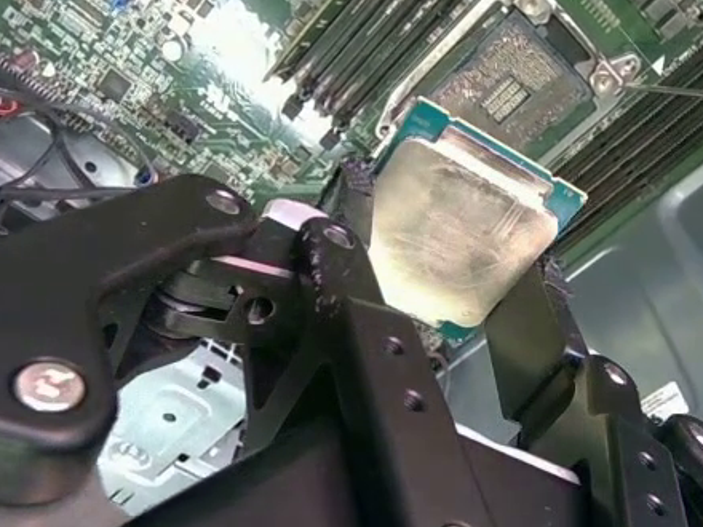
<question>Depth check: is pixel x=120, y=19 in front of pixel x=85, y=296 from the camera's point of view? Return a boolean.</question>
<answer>False</answer>
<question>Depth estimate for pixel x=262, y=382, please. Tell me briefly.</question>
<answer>Looks like 10.7 cm.</answer>
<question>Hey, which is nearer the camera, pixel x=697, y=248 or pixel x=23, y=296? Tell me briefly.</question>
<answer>Looks like pixel x=23, y=296.</answer>
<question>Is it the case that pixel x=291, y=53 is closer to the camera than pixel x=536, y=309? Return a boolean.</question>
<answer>False</answer>
